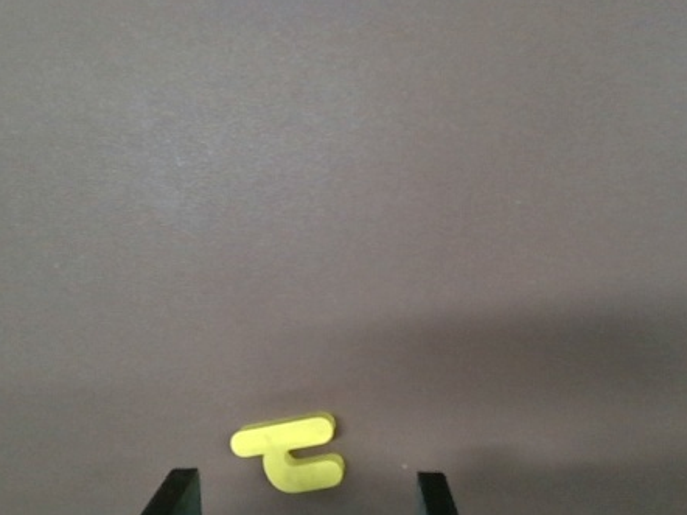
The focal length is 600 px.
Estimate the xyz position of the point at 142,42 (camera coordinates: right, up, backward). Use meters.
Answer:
(-0.067, 0.071, -0.202)

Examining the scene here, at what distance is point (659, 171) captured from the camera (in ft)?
0.603

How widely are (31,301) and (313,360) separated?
101 mm

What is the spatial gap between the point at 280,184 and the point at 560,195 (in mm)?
89

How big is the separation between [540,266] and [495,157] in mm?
37

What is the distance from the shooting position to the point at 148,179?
0.666ft

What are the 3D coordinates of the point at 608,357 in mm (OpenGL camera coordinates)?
(84, -31, -187)

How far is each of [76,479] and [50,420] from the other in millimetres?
23

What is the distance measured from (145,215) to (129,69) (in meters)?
0.049

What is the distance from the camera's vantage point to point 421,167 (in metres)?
0.192

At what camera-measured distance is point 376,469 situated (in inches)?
7.75

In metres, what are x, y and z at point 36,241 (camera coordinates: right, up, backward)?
(-0.106, 0.005, -0.208)

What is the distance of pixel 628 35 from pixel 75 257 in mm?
193

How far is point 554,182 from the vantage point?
0.616 ft

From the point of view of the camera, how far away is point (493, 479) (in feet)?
0.631

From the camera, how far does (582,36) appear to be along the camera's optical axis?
185mm

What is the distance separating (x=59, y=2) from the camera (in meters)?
0.205

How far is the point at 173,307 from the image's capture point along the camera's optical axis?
0.203 meters
